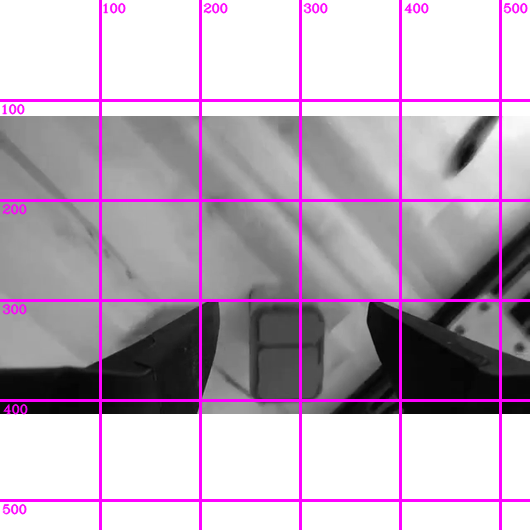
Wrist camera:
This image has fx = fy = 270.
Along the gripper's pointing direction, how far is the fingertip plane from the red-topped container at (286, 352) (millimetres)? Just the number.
41

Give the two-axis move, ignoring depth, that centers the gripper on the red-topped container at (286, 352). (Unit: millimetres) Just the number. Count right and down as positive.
-1, 52

